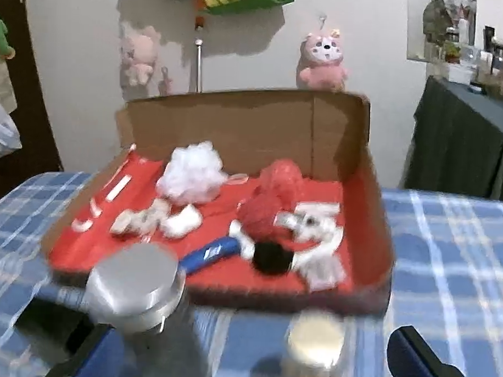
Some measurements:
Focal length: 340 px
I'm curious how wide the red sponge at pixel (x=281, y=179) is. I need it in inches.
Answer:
2.3
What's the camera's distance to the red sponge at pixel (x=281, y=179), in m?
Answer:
0.420
